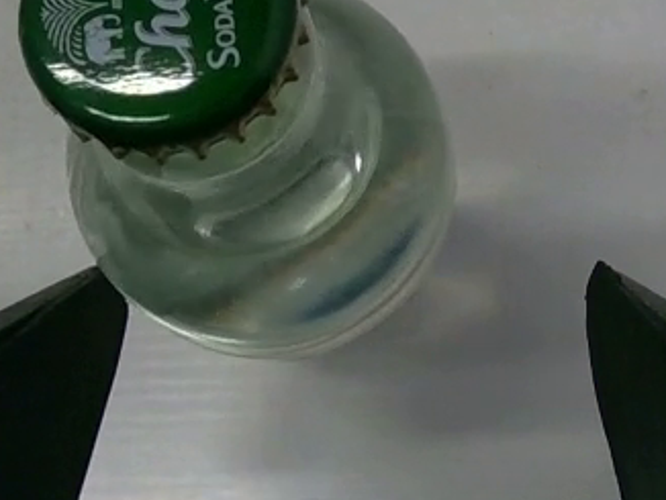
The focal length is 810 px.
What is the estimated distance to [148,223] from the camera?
0.117 m

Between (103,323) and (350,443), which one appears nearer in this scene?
(103,323)

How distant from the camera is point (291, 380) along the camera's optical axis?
0.233 metres

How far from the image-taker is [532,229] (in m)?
0.233

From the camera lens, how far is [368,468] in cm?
22.8

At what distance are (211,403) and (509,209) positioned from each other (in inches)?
4.04

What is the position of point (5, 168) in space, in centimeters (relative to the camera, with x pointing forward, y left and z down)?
(24.8, 9.9, -2.5)

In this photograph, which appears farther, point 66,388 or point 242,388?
point 242,388

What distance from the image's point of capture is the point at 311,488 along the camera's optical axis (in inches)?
8.99

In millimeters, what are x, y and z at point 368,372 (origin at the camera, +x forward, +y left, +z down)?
(232, -10, 35)

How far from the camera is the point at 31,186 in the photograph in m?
0.247

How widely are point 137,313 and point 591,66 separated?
0.155 meters

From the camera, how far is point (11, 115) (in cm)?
25.1

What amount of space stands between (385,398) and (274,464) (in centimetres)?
3.6

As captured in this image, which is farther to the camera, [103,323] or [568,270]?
[568,270]

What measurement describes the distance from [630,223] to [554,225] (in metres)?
0.022

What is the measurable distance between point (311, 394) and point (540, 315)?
69 mm

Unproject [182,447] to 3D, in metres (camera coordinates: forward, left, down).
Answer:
(0.233, 0.042, 0.055)

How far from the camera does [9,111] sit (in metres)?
0.251

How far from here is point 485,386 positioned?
0.228m

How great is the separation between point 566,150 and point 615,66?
31mm
